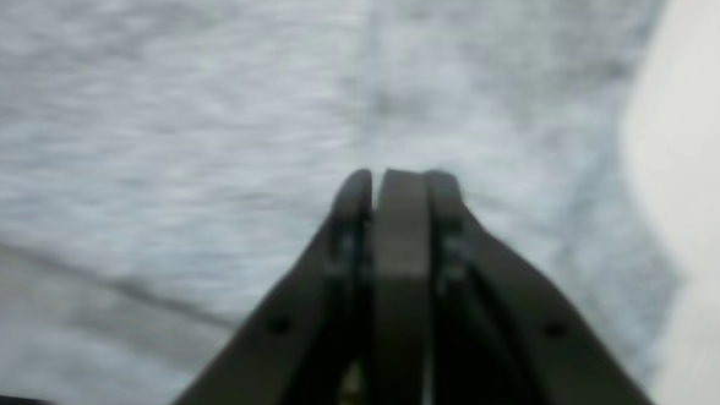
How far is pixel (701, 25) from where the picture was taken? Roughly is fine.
0.21m

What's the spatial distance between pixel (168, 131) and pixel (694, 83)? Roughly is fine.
0.16m

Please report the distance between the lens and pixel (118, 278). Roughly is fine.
0.21m

